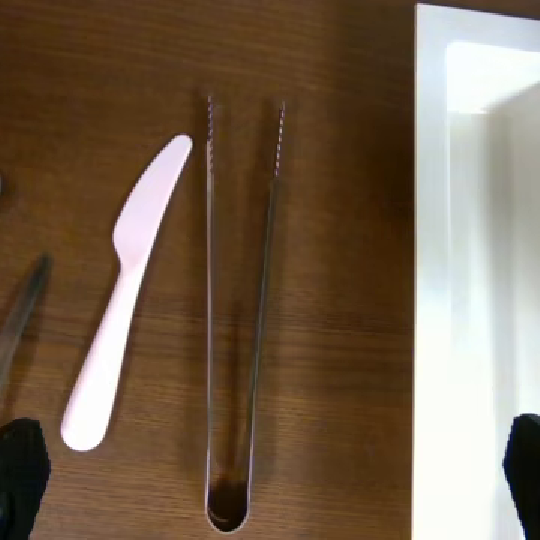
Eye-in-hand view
Question: you're the gripper. is the long metal knife at (x=6, y=342) less than 340 millimetres from your fingertips? Yes or no?
Answer: Yes.

Question: How much further along its pointing direction must the tool tip go to reach the level of the white plastic knife at (x=140, y=218)? (Unit: millimetres)
Answer: 177

Question: What's the horizontal offset of the white plastic knife at (x=140, y=218) from the tool tip in this view? (Unit: millimetres) Count right as positive.
Answer: -75

